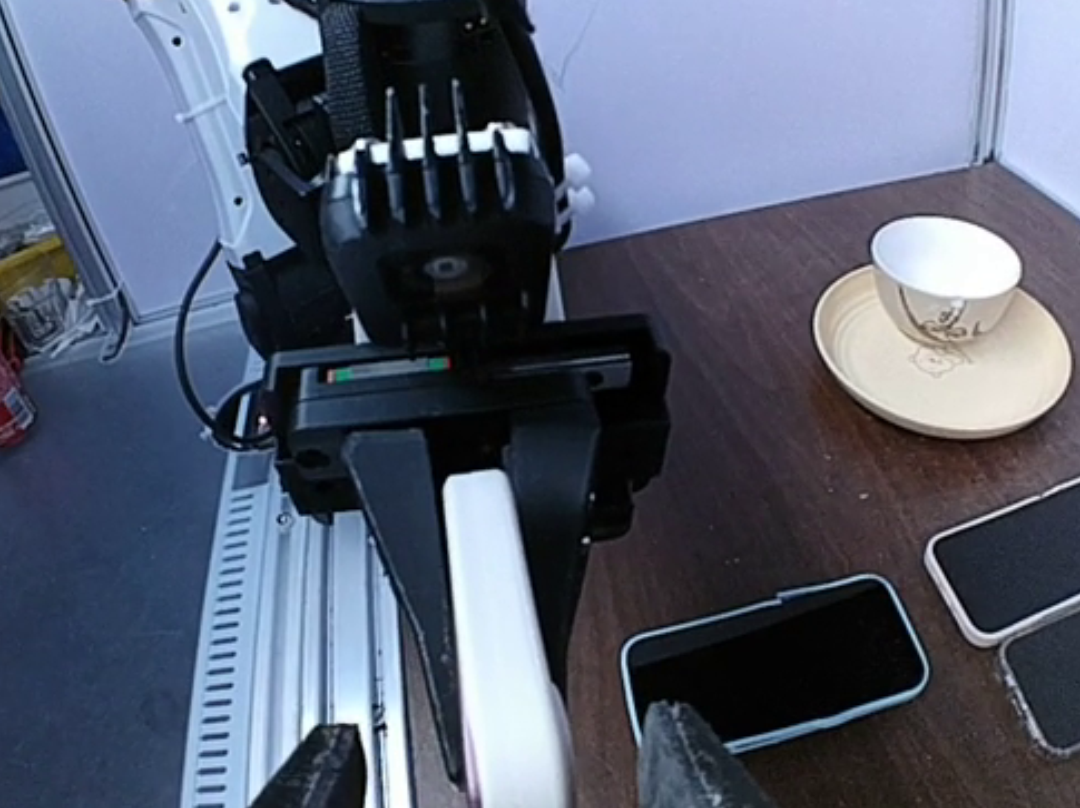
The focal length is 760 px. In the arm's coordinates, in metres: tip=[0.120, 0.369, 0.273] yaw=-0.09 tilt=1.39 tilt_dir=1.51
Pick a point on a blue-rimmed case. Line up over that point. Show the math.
Blue-rimmed case: pixel (802, 593)
Spot straight below the gripper: (502, 748)
Error right in the image: about 0.121 m
Error up in the image: about 0.181 m
Image right, in the arm's axes = (cos(yaw), sin(yaw)) = (cos(-0.09), sin(-0.09)) = (0.996, -0.090)
Image up, in the arm's axes = (-sin(yaw), cos(yaw)) = (0.090, 0.996)
Move = error right * image right + error up * image up = 0.121 * (0.996, -0.090) + 0.181 * (0.090, 0.996) = (0.137, 0.169) m
Goal = tip + move = (0.120, 0.369) + (0.137, 0.169) = (0.257, 0.538) m
Distance to move = sqrt(0.137^2 + 0.169^2) = 0.218 m
Already lined up (within 0.02 m)? 0.218 >= 0.02, so no
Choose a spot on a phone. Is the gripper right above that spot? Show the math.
Phone: pixel (813, 659)
Spot straight below the gripper: (502, 748)
Error right in the image: about 0.117 m
Error up in the image: about 0.140 m
Image right, in the arm's axes = (cos(yaw), sin(yaw)) = (cos(-0.09), sin(-0.09)) = (0.996, -0.090)
Image up, in the arm's axes = (-sin(yaw), cos(yaw)) = (0.090, 0.996)
Move = error right * image right + error up * image up = 0.117 * (0.996, -0.090) + 0.140 * (0.090, 0.996) = (0.129, 0.129) m
Goal = tip + move = (0.120, 0.369) + (0.129, 0.129) = (0.249, 0.498) m
Distance to move = sqrt(0.129^2 + 0.129^2) = 0.182 m
Lined up (within 0.02 m)? 0.182 >= 0.02, so no
